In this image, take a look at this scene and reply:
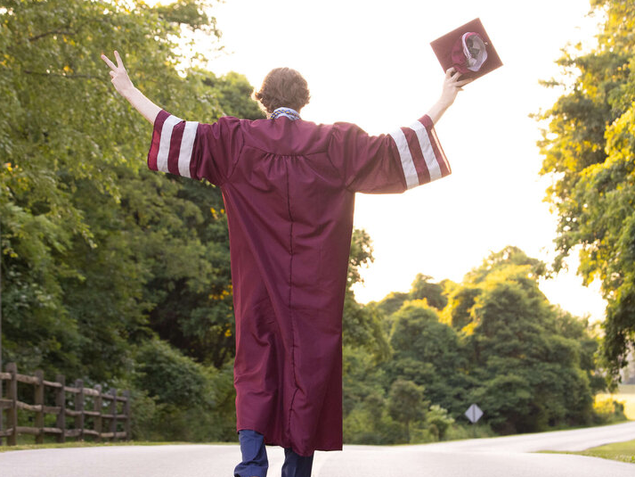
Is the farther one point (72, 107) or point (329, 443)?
point (72, 107)

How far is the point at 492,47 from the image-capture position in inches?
215

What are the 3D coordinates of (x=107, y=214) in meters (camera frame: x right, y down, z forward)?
(-5.89, -0.67, 30.66)

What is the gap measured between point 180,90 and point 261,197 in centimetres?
1271

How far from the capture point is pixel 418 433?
193 feet

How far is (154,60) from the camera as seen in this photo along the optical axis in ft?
55.8

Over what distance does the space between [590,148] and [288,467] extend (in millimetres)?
23533

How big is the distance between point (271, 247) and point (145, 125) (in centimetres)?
1184

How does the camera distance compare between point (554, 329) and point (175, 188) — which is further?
point (554, 329)

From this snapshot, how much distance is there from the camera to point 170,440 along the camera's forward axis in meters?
32.9

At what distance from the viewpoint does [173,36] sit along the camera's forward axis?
18.1 meters

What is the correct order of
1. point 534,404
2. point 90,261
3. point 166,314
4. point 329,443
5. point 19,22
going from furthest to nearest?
1. point 534,404
2. point 166,314
3. point 90,261
4. point 19,22
5. point 329,443

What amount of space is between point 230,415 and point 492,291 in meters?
40.8

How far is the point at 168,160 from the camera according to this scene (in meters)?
5.23

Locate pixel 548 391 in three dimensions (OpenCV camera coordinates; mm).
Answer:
(14941, 9924, 70814)

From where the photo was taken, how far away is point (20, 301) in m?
25.8

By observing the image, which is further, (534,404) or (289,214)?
(534,404)

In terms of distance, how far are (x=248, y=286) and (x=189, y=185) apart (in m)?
32.3

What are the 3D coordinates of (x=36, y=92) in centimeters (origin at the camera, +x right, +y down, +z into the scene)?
(-415, -215, 1614)

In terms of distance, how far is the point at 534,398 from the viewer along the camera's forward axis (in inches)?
2768

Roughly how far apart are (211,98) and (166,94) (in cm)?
203

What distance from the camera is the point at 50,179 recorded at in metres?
16.7

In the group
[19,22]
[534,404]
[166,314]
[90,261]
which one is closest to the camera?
[19,22]
